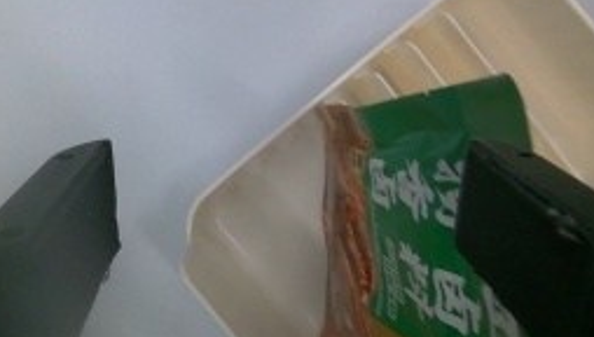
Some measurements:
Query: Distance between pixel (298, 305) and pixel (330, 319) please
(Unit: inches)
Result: Around 1.0 inches, point to point.
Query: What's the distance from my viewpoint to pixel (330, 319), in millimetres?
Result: Close to 331 millimetres.
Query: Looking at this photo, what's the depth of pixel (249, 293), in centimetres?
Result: Maybe 33.0 centimetres.
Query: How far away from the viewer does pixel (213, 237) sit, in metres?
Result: 0.330 metres.
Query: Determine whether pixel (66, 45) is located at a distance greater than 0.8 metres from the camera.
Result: no
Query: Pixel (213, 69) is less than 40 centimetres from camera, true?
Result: yes
